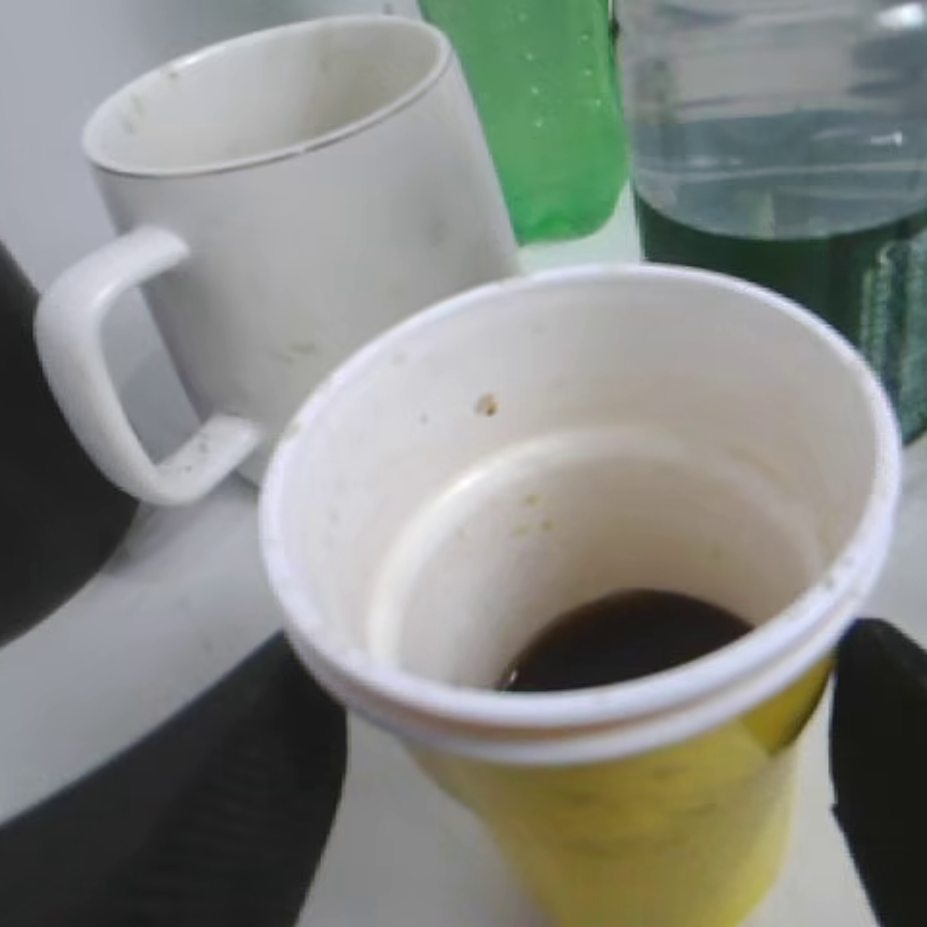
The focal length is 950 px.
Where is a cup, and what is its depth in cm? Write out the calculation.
Position in the image: (298, 184)
Opposite edges: (36, 331), (494, 172)
Span in pixels = sqrt((494 - 36)^2 + (331 - 172)^2) = 485 px
True span ≈ 10.1 cm
Depth = focal length * true span / span in pixels = 950 * 10.1 / 485 = 19.8 cm
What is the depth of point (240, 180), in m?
0.181
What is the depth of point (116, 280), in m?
0.181
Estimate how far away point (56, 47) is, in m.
0.307
